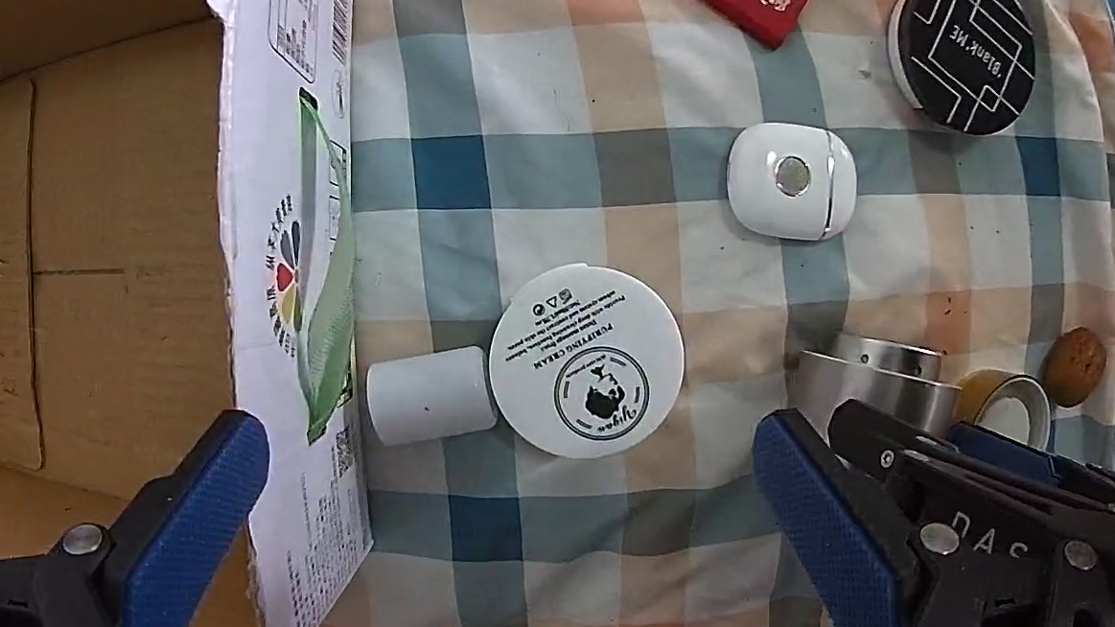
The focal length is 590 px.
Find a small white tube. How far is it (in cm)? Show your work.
Location: (429, 394)
Edges: (366, 408), (487, 386)
Apparent size = sqrt((487 - 366)**2 + (408 - 386)**2) = 123 px
Real size ~ 4.5 cm
Depth = focal length * real size / apparent size = 590 * 4.5 / 123 = 21.6 cm
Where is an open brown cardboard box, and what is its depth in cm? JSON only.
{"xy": [25, 202], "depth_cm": 24.2}
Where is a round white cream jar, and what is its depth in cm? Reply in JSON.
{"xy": [588, 360], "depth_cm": 19.2}
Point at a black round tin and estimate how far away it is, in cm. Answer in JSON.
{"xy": [962, 52], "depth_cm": 18.5}
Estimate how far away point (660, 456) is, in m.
0.217
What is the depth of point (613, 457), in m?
0.218
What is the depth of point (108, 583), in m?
0.059
